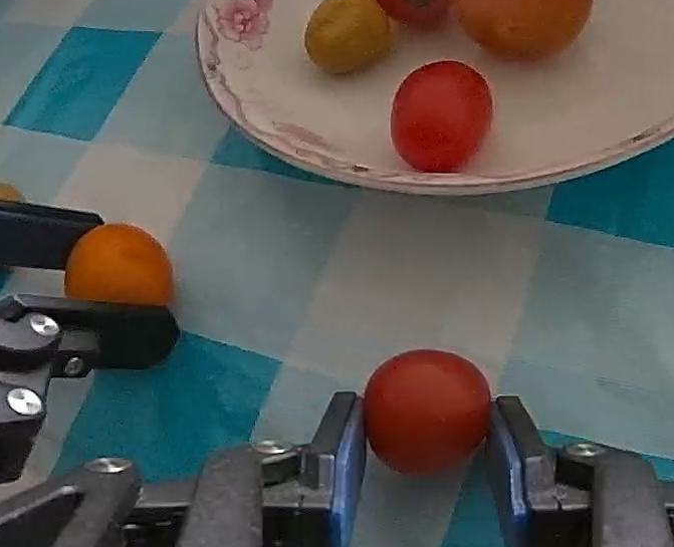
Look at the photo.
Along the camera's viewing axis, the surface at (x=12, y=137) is 28.2 cm out.
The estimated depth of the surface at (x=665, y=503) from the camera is 8.7 cm.
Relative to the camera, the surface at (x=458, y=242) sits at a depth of 20.2 cm.
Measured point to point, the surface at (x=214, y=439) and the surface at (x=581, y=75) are 14.7 cm apart.
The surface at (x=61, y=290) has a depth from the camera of 23.5 cm.
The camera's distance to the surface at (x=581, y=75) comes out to 20.9 cm.
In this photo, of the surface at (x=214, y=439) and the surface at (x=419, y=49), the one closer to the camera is the surface at (x=214, y=439).
